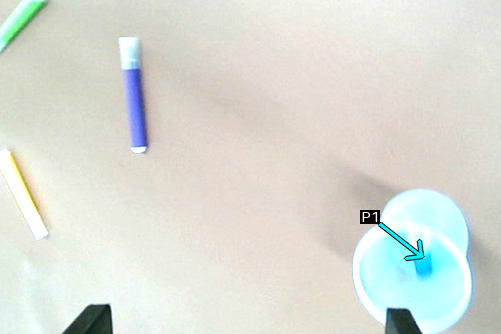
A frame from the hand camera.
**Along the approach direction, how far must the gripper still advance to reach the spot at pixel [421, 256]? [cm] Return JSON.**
{"value_cm": 26.7}

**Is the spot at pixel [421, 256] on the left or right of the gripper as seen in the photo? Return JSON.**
{"value": "right"}

